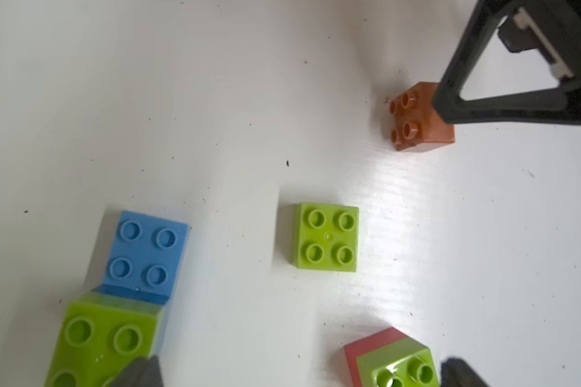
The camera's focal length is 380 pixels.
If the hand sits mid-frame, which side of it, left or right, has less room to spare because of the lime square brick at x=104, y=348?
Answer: left
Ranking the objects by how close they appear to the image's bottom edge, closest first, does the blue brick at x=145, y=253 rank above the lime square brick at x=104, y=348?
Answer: no
